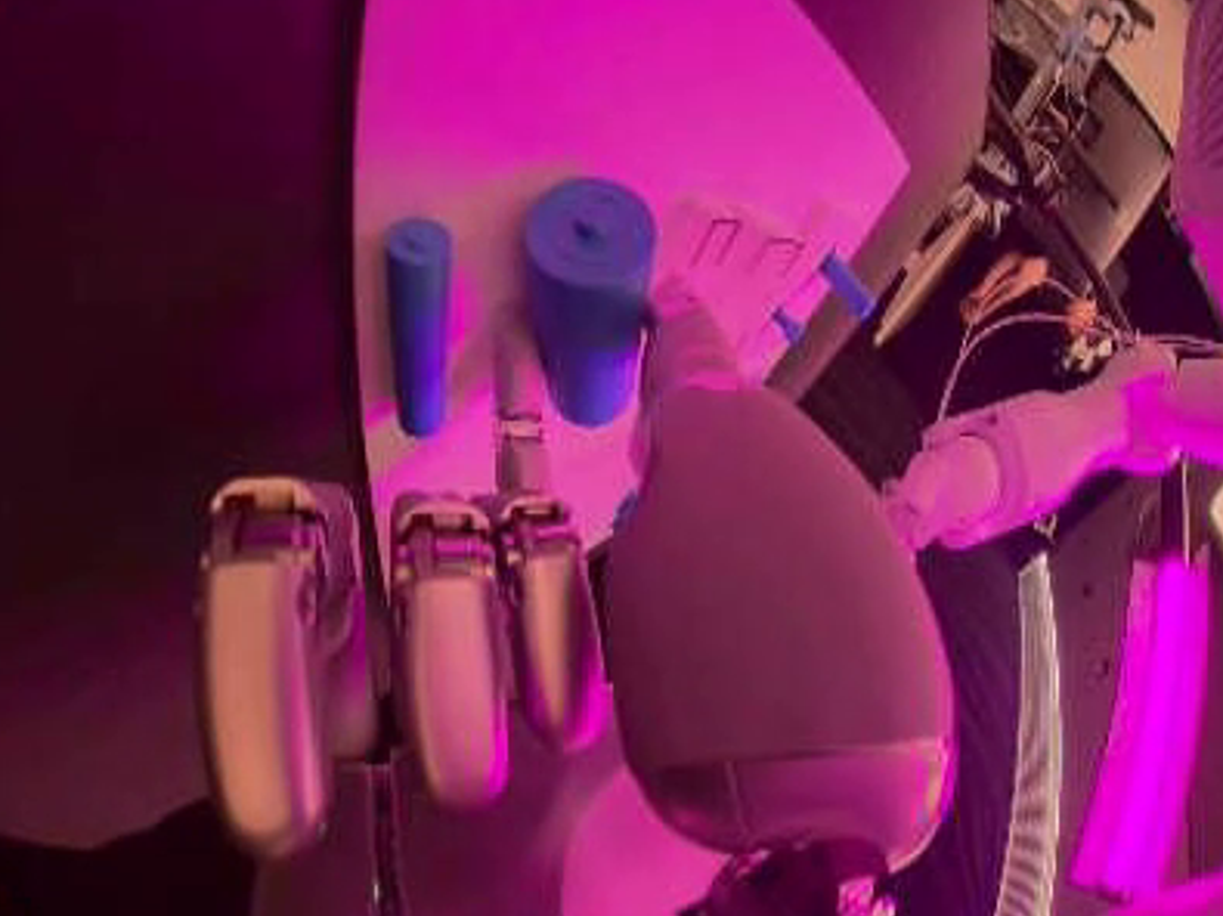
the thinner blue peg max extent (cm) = 4.7
